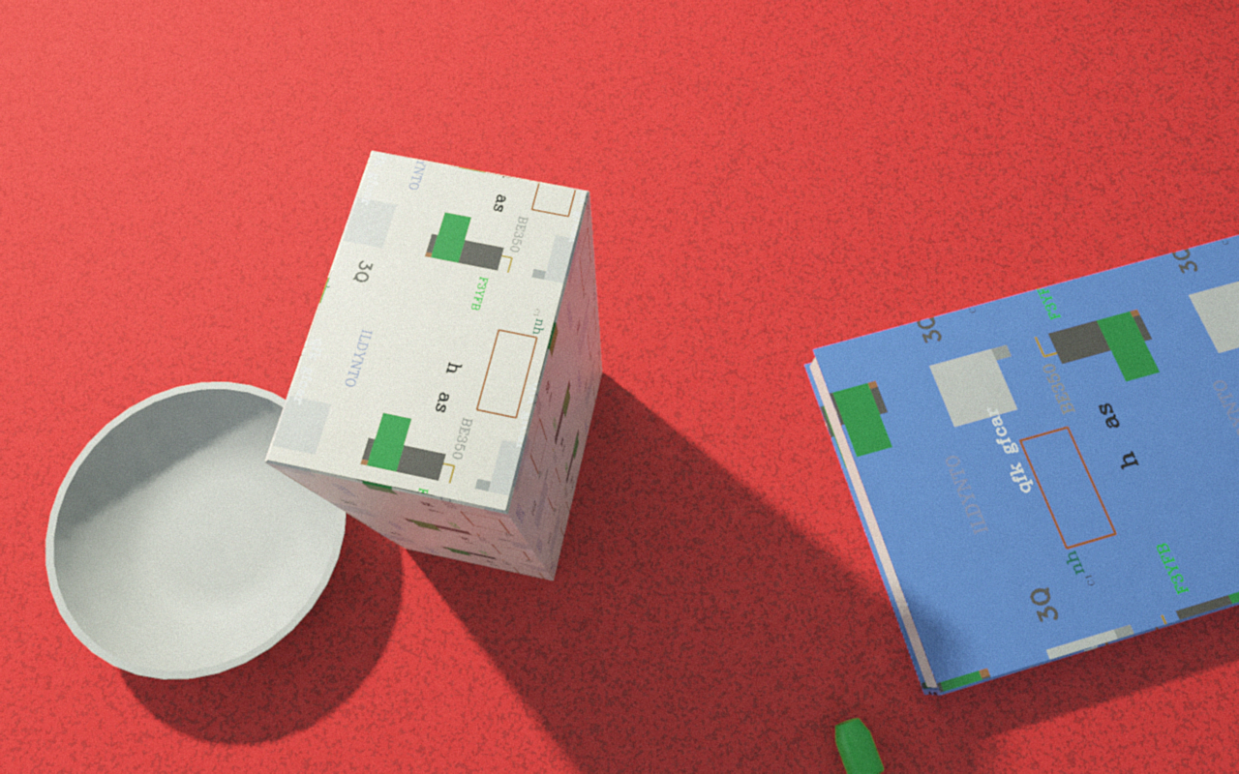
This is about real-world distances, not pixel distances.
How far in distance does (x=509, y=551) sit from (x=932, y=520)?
0.18 m

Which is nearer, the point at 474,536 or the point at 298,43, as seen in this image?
the point at 474,536

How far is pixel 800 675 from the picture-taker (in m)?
0.37

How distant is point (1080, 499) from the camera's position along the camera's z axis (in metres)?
0.38

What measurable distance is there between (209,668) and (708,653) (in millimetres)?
197

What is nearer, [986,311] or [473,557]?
[473,557]

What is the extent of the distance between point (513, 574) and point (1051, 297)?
0.27 meters

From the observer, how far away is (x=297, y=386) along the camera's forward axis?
24.5cm

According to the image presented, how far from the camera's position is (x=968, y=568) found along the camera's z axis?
366mm

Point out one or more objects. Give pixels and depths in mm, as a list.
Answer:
- box (451, 365): 247 mm

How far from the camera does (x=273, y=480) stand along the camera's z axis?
1.301ft

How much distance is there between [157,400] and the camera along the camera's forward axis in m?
0.38

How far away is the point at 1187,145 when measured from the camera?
0.45 m

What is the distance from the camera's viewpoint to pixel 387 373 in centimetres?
24.6

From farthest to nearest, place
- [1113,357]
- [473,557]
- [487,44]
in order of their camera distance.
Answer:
[487,44], [1113,357], [473,557]

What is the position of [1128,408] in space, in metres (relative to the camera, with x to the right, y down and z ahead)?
(0.217, 0.009, 0.387)

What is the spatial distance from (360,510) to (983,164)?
34.1cm

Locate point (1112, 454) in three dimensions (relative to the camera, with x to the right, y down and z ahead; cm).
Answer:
(20.7, 2.8, 38.1)
